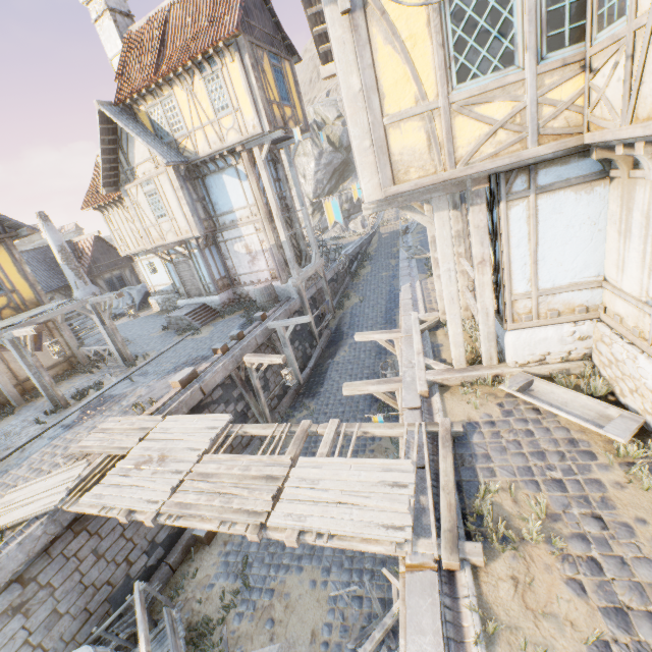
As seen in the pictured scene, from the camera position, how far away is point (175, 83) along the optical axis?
1290 centimetres

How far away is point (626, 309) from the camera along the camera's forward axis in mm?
5184

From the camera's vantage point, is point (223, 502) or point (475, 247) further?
point (475, 247)

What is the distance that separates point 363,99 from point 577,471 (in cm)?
609

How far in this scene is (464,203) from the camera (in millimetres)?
9836

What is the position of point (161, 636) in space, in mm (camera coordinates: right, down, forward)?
(-3111, 5865, 6164)

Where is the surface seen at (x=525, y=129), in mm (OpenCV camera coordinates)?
(2766, -2723, 4527)

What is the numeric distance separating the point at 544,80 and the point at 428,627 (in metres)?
6.61

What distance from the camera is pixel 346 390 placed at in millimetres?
7605

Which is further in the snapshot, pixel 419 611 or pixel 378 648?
pixel 378 648

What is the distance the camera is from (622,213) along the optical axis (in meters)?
4.88

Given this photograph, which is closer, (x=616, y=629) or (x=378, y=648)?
(x=616, y=629)

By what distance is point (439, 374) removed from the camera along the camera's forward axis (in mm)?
6902

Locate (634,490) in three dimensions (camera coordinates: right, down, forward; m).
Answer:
(3.87, 2.07, 4.09)

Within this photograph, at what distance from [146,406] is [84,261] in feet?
72.4

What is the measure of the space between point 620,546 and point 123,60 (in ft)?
69.7

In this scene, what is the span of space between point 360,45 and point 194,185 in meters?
12.6

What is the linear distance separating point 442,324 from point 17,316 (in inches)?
597

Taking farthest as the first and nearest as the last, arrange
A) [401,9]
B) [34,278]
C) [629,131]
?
[34,278], [401,9], [629,131]

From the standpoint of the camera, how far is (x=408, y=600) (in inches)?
140

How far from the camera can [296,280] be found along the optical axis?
15.3 meters

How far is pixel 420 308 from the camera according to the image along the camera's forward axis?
1086cm

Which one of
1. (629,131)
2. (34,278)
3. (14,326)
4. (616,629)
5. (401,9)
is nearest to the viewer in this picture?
(616,629)
